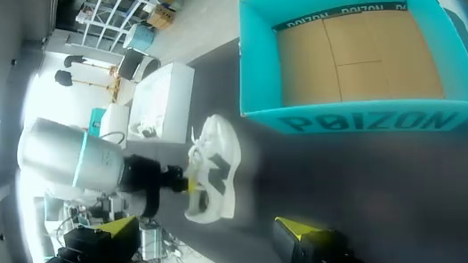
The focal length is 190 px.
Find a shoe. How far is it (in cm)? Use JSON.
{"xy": [215, 156], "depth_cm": 45.7}
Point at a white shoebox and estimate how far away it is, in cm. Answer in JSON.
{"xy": [167, 123], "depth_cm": 61.2}
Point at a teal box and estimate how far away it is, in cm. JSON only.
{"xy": [286, 7], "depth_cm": 30.7}
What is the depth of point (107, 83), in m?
4.020
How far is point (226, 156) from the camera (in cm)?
46.3
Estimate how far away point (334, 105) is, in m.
0.184
